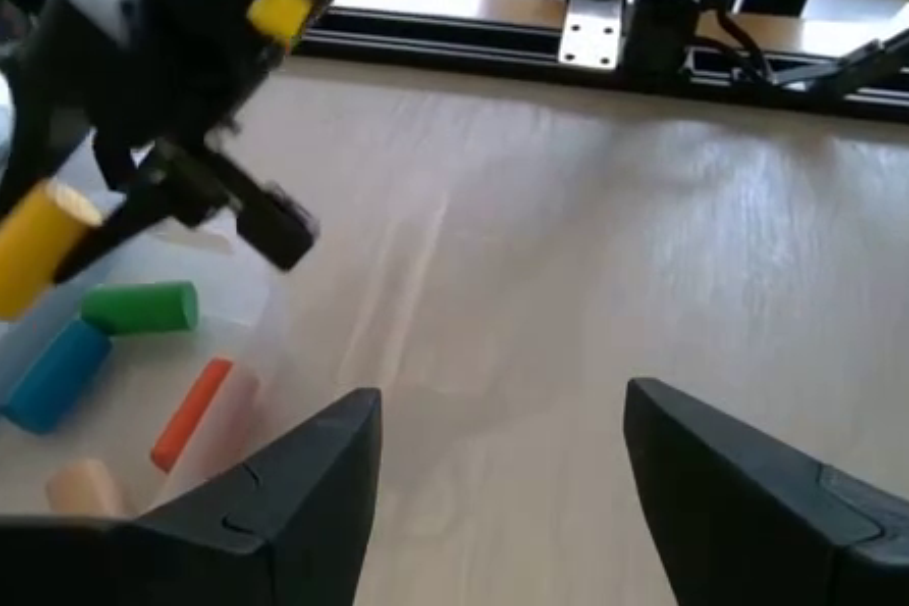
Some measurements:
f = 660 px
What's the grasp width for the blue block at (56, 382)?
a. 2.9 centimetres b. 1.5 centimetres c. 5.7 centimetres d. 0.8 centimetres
a
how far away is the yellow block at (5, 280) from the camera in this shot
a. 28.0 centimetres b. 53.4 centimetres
a
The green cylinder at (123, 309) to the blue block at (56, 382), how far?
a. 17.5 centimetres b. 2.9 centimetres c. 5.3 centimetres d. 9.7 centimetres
c
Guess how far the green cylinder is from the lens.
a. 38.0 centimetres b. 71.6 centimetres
a
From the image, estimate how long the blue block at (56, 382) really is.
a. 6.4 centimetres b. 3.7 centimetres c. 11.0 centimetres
a
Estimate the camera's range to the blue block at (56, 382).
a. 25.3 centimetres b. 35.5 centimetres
b
